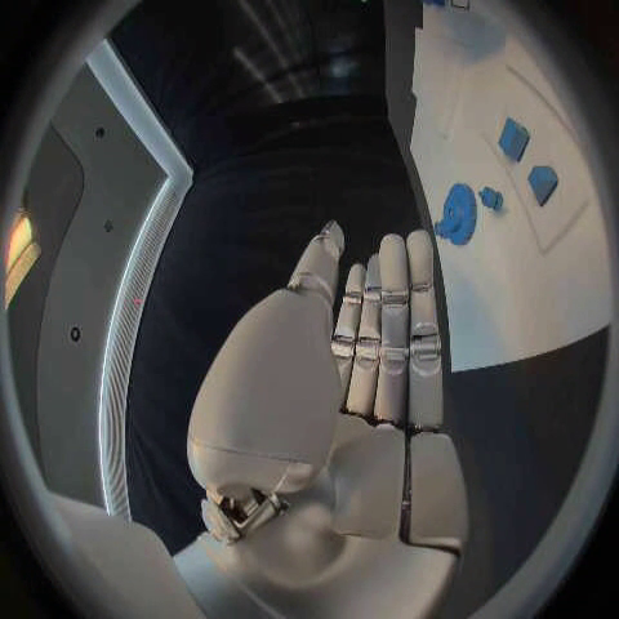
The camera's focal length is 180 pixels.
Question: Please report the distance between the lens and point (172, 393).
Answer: 701 mm

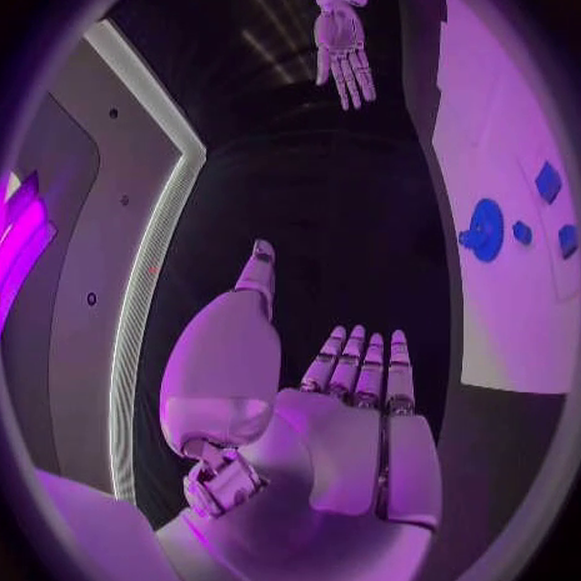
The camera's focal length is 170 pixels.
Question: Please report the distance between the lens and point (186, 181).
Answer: 1235 mm

